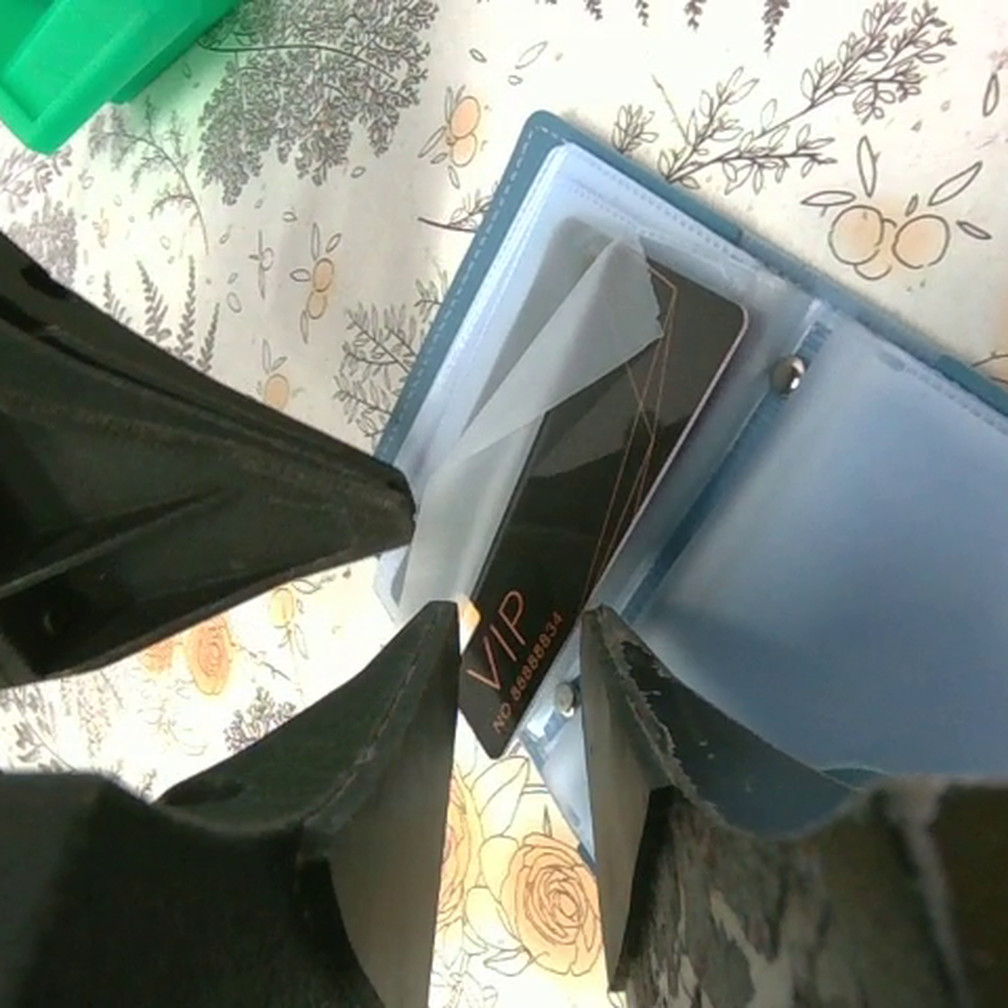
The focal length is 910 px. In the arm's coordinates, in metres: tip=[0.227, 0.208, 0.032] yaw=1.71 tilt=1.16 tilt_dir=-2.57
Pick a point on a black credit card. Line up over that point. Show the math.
Black credit card: at (610, 435)
Where the gripper would land: (557, 625)
Offset right in the image ≈ 0.012 m
Offset up in the image ≈ 0.032 m
Image right, in the arm's axes = (cos(yaw), sin(yaw)) = (cos(1.71), sin(1.71)) = (-0.139, 0.990)
Image up, in the arm's axes = (-sin(yaw), cos(yaw)) = (-0.990, -0.139)
Move = offset right * image right + offset up * image up = 0.012 * (-0.139, 0.990) + 0.032 * (-0.990, -0.139) = (-0.033, 0.007) m
New position = tip + move = (0.227, 0.208) + (-0.033, 0.007) = (0.194, 0.215) m
Length of the move = sqrt((-0.033)^2 + 0.007^2) = 0.034 m
Already lined up (within 0.02 m)? 0.034 >= 0.02, so no
